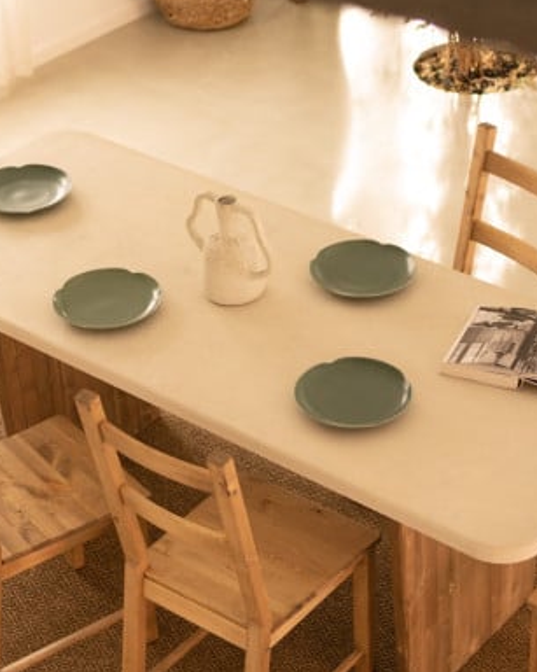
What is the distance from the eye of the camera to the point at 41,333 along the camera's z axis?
3.27 meters

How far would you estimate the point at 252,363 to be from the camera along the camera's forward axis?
3145mm

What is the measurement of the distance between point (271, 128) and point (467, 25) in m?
5.13

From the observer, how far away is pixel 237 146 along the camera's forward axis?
5611 millimetres

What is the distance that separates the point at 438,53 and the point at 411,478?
363cm

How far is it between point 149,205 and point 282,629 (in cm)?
117

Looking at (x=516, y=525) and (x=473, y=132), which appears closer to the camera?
(x=516, y=525)

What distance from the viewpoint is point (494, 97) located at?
5.86 m

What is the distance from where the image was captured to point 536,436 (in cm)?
288

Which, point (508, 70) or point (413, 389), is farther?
point (508, 70)

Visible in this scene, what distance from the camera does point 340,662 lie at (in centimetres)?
342

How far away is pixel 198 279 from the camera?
3.43 metres

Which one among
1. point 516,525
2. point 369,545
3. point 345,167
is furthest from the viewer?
point 345,167

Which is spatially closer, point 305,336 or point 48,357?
point 305,336

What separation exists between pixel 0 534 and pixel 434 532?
40.6 inches

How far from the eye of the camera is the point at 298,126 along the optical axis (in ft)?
18.8

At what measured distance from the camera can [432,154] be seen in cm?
551

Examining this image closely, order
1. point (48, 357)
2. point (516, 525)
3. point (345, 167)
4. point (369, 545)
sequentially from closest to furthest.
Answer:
point (516, 525), point (369, 545), point (48, 357), point (345, 167)

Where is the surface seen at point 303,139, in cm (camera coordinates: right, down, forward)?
(13, -70, 565)

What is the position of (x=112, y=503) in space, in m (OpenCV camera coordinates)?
(-0.30, 0.32, 2.97)

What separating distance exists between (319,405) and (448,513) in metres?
0.38

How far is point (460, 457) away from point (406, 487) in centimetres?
13

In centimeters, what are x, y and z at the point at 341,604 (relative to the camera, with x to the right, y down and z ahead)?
(17, 62, 360)
